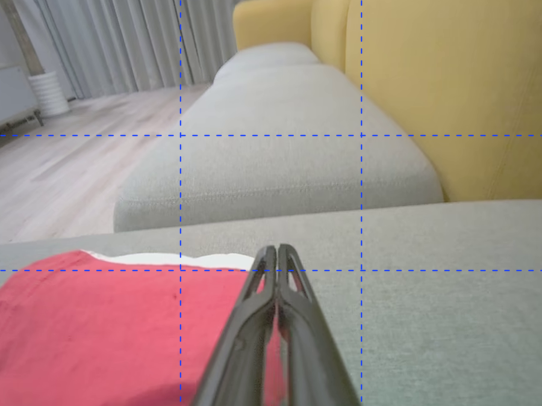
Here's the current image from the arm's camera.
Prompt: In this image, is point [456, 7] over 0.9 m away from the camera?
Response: no

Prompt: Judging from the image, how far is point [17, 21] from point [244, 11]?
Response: Taking depth into account, point [17, 21] and point [244, 11] are 1.92 m apart.

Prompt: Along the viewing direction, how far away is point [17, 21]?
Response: Point [17, 21] is at a depth of 2.53 m.

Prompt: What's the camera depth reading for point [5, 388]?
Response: The range from the camera to point [5, 388] is 0.12 m.

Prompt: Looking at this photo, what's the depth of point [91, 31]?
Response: In camera coordinates, point [91, 31] has a depth of 3.12 m.

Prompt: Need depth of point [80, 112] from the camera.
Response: In this image, the depth of point [80, 112] is roughly 2.79 m.

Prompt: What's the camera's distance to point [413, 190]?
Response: Point [413, 190] is at a depth of 0.46 m.

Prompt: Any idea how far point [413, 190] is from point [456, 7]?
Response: Point [456, 7] lies at a distance from point [413, 190] of about 0.29 m.

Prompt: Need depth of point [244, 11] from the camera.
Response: Relative to the camera, point [244, 11] sits at a depth of 2.37 m.

